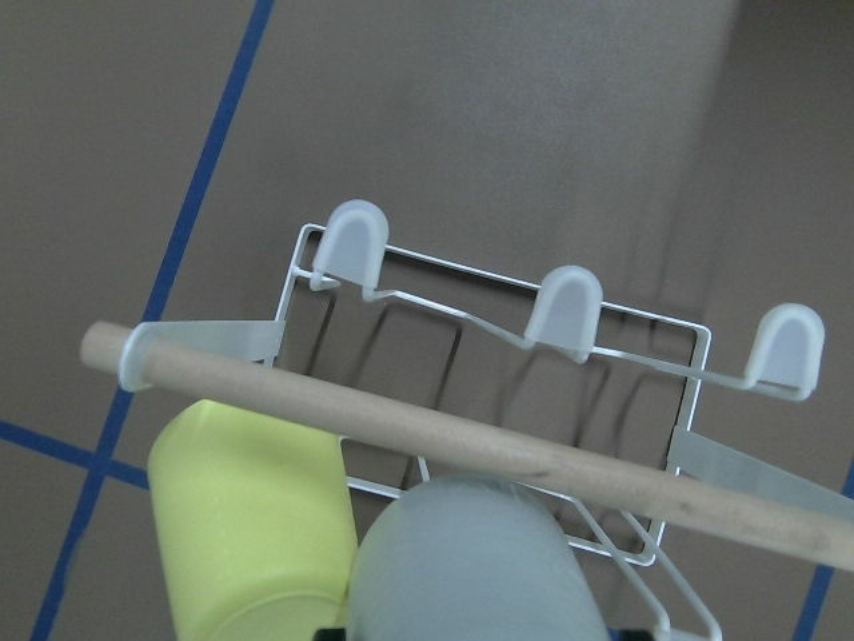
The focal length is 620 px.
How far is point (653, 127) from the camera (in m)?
0.345
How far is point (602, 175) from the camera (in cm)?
34.5
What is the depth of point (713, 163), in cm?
34.5
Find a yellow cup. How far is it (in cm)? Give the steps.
Position in the image: (254, 513)
Edges: (156, 520), (352, 520)
Apparent size = 352 - 156 = 196 px
Actual size: about 6.3 cm
Depth = focal length * actual size / apparent size = 620 * 6.3 / 196 = 19.9 cm
